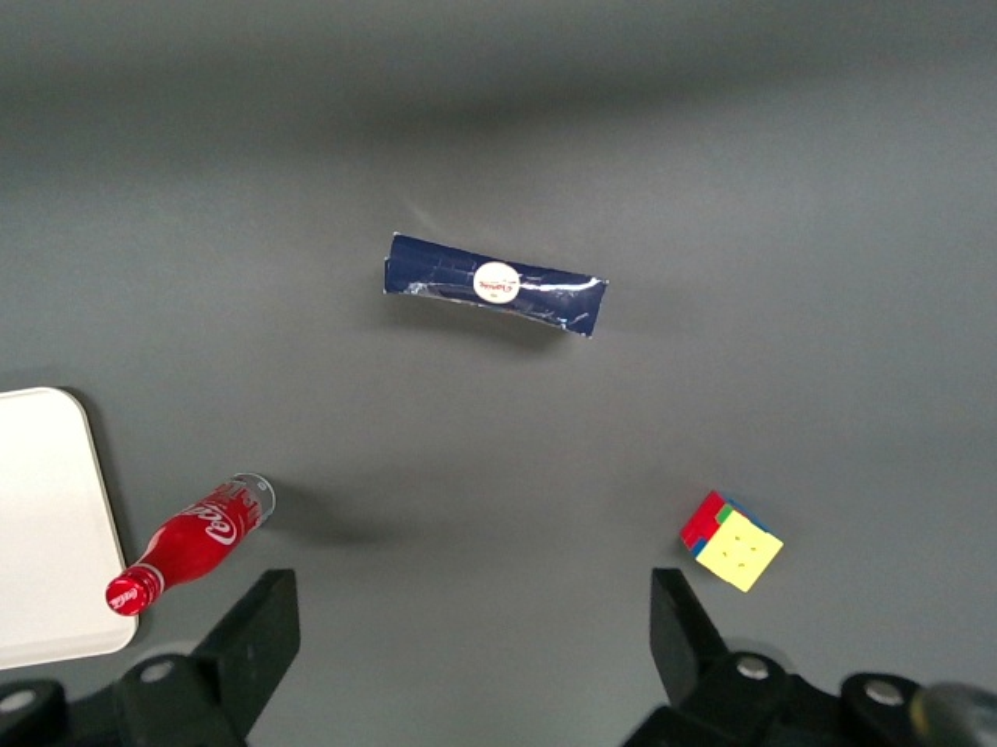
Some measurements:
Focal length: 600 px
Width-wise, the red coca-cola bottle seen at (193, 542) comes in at 5 centimetres.
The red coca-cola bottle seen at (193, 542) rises 18 centimetres from the table.
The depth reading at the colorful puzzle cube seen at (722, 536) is 53 centimetres.
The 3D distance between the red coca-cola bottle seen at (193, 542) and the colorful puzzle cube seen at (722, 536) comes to 43 centimetres.
